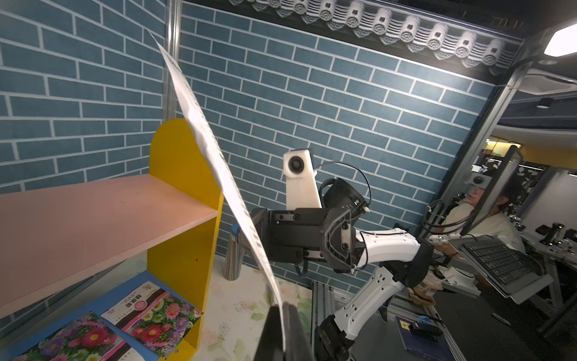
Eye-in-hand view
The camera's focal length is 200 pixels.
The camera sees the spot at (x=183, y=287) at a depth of 49.9 cm.
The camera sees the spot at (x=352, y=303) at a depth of 54.7 cm.
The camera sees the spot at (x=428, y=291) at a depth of 94.7 cm.
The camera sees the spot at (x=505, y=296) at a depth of 52.0 cm.
